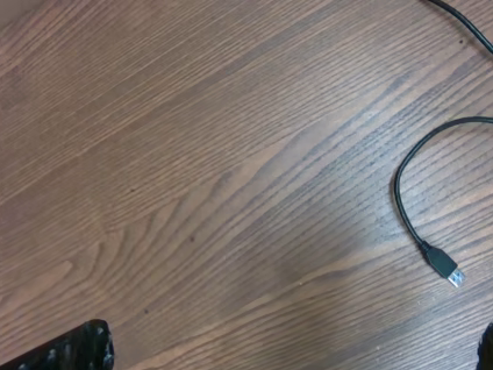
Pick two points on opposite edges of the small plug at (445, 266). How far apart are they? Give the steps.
True size ≈ 4.2 cm
Edges: (426, 247), (462, 283)
Size in the image = √((462 - 426)² + (283 - 247)²) = 51 px
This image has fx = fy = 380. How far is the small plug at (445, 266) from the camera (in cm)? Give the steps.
Depth = focal length × true size / size in the image = 380 × 4.2 / 51 = 31.3 cm
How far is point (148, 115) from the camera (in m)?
0.37
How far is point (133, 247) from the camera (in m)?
0.37
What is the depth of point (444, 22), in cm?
33.5
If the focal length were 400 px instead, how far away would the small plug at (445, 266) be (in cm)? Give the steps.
Depth = focal length × true size / size in the image = 400 × 4.2 / 51 = 32.9 cm
